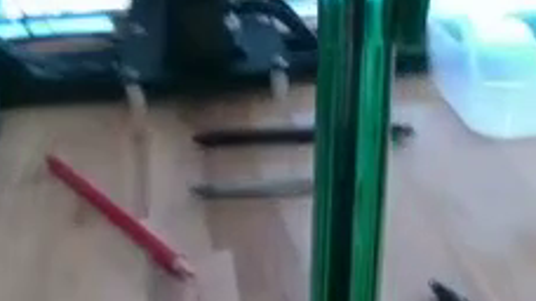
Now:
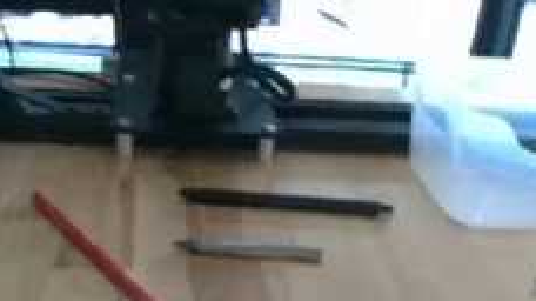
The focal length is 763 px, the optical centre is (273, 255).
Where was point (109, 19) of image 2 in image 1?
out of view
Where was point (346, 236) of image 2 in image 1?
hidden
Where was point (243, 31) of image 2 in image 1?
out of view
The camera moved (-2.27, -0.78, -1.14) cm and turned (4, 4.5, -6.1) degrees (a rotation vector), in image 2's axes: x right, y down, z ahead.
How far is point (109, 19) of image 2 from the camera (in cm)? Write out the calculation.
Match in image 1: out of view, so can't triangulate
Estimated depth ~ 91.2 cm
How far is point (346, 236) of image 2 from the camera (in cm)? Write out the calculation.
Match in image 1: hidden, so can't triangulate
Estimated depth ~ 49.7 cm
